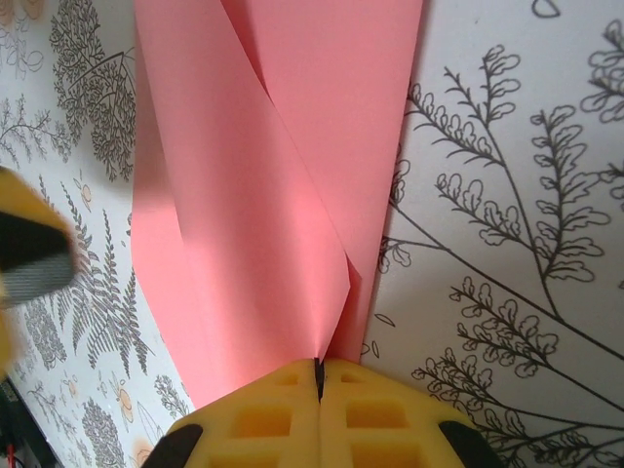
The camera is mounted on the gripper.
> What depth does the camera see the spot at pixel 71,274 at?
Around 10.1 centimeters
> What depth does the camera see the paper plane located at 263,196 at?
Around 9.1 centimeters
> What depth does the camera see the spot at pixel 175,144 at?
Around 10.1 centimeters
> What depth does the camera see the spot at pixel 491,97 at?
Around 6.1 centimeters
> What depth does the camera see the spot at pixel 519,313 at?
Around 6.4 centimeters
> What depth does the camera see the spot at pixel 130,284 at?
Around 15.5 centimeters
